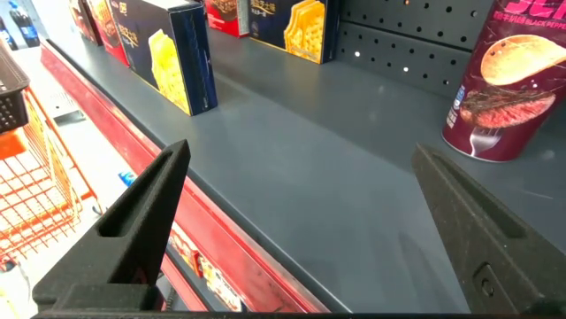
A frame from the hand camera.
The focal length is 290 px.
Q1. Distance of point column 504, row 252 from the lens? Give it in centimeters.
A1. ~7.5cm

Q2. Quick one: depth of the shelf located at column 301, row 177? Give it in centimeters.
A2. ~25.4cm

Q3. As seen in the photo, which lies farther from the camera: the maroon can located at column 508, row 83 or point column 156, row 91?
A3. point column 156, row 91

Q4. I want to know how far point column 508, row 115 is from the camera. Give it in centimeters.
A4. ~25.4cm

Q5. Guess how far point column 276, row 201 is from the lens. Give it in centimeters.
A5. ~23.2cm

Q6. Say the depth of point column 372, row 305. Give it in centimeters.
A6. ~17.3cm

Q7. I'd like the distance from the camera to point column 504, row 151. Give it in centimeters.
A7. ~27.5cm

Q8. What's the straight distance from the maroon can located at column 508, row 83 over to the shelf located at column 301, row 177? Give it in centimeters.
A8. ~19.1cm

